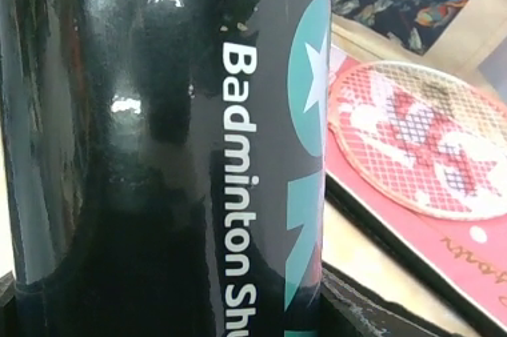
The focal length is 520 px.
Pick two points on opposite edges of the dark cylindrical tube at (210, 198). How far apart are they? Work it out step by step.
Physical span ≈ 5.7 cm
Edges: (10, 198), (322, 198)
Span in pixels = 322 - 10 = 312 px
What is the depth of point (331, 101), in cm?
53.7
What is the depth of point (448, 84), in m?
0.604
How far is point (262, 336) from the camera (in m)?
0.093
